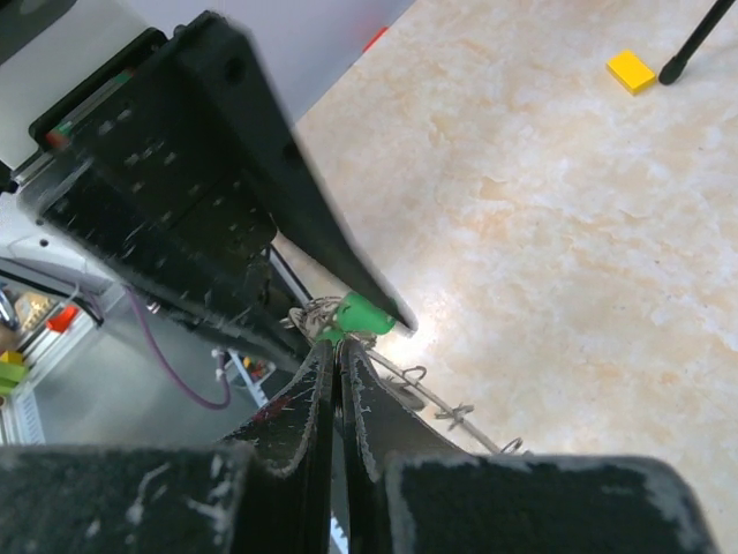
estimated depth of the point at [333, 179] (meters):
0.681
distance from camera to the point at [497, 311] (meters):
0.520
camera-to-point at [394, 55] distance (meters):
0.716
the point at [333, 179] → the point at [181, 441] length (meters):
0.398
